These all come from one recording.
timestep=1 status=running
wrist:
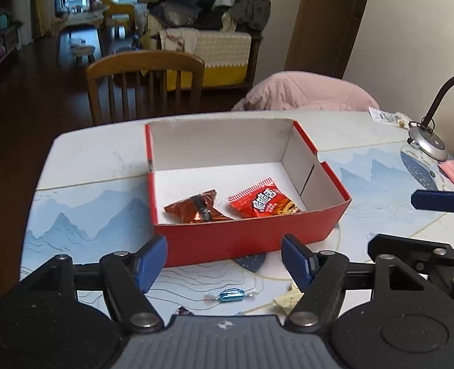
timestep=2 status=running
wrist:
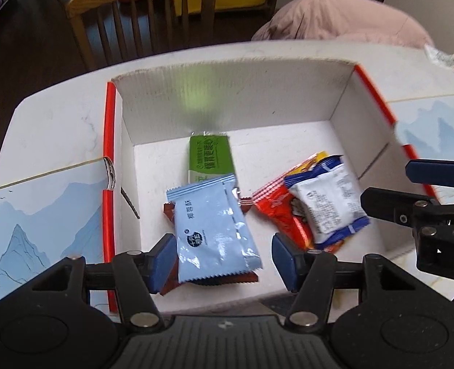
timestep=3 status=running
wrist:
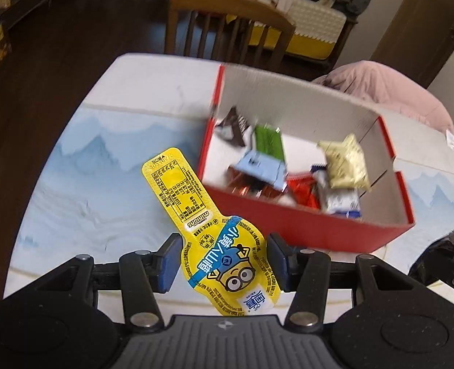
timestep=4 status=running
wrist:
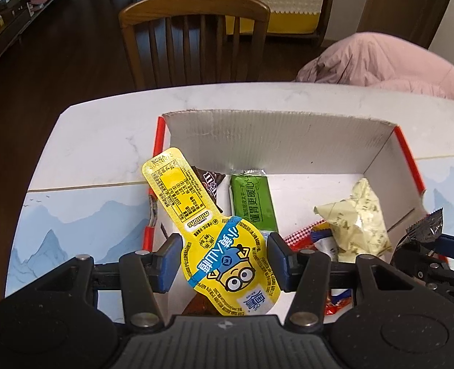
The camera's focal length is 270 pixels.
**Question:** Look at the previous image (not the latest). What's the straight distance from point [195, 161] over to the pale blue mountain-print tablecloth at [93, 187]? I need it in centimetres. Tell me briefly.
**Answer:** Just about 15.3 cm.

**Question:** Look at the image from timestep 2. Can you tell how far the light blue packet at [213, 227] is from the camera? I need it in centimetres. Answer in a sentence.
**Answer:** The depth is 20.5 cm.

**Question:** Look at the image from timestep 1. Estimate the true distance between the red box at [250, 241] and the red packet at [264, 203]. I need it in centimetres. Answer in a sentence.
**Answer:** They're about 9.9 cm apart.

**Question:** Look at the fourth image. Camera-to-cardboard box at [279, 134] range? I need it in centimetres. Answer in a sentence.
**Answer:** It's 30.1 cm away.

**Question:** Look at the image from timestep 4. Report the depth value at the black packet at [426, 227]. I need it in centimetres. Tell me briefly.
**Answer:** Maybe 17.8 cm.

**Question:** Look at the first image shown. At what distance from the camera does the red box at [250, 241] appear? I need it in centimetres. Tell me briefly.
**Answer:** About 37.2 cm from the camera.

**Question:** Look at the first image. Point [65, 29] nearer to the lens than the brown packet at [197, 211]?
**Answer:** no

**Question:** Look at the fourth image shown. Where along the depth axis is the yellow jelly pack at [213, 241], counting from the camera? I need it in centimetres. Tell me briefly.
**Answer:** Maybe 15.2 cm.

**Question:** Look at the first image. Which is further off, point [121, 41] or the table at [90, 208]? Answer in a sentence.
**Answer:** Point [121, 41] is further away.

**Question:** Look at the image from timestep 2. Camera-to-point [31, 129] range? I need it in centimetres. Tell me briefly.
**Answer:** Approximately 33.3 cm.

